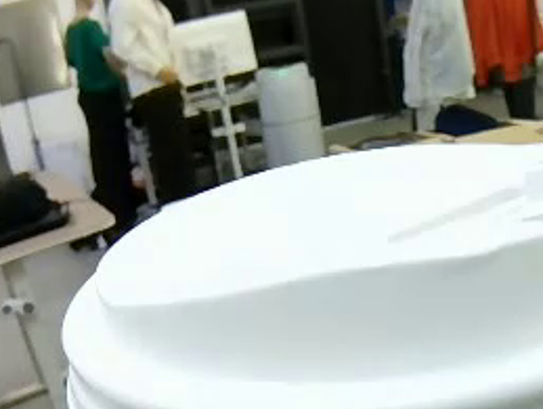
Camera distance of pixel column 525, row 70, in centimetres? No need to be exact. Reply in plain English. Along the camera's viewing axis, pixel column 525, row 70 is 474 cm out.
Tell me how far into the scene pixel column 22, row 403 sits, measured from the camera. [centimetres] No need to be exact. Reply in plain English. The depth of pixel column 22, row 403 is 303 cm.
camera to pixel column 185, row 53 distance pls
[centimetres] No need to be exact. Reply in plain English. The distance from the camera to pixel column 185, row 53 is 499 cm.
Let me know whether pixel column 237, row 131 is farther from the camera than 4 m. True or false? True
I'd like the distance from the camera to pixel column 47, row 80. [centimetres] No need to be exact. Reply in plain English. Pixel column 47, row 80 is at a depth of 619 cm.
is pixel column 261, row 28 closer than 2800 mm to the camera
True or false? False
